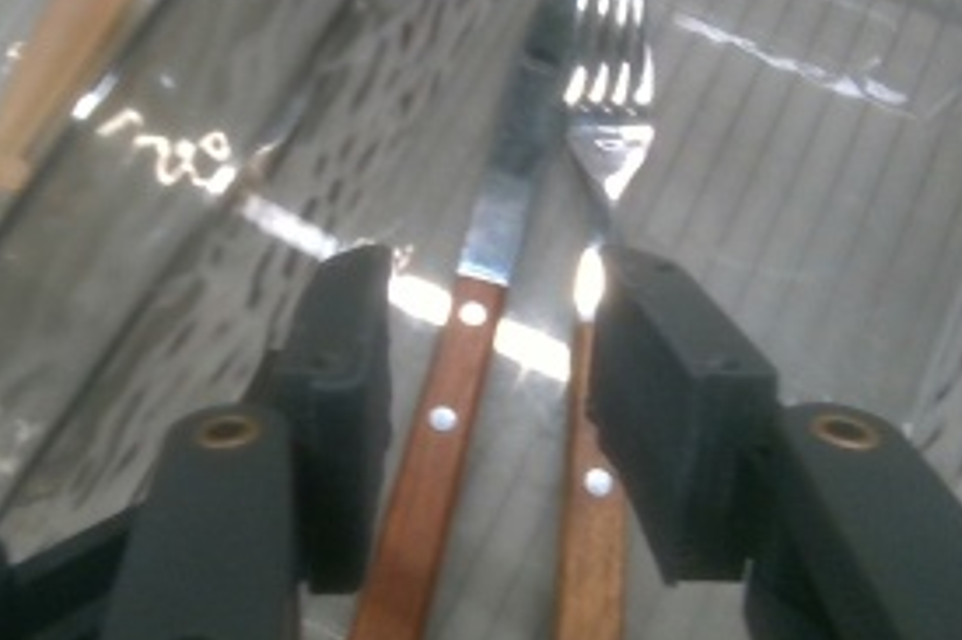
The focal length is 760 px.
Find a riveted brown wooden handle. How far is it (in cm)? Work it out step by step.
Location: (386, 617)
Edges: (400, 473), (457, 489)
Apparent span = √((457 − 400)² + (489 − 473)²) = 59 px
True span ≈ 1.4 cm
Distance = focal length × true span ÷ apparent span = 760 × 1.4 ÷ 59 = 18.0 cm
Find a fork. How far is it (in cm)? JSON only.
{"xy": [610, 85], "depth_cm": 22.0}
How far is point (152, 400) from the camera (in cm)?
14.8
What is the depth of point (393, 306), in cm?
20.7
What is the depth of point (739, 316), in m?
0.20
